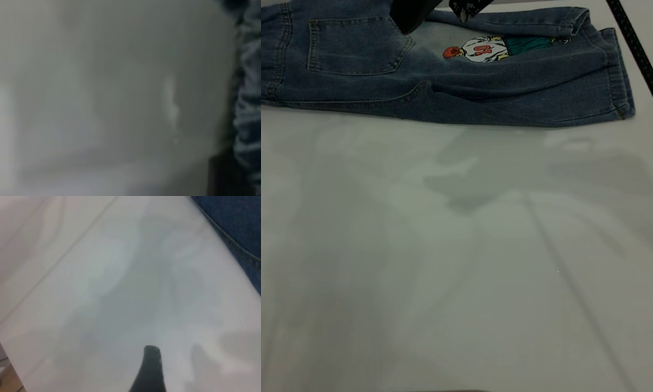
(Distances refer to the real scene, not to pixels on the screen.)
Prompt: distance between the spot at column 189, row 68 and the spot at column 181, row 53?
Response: Just about 0.2 inches.

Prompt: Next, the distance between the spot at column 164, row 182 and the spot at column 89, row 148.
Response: Around 1.0 inches, point to point.

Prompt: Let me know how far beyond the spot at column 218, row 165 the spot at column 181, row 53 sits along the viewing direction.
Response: That's about 1.1 inches.

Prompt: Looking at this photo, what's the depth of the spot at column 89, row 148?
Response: Looks like 5.5 inches.

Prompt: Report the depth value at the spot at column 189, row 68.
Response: Close to 5.8 inches.

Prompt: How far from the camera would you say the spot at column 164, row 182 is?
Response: Roughly 5.6 inches from the viewpoint.

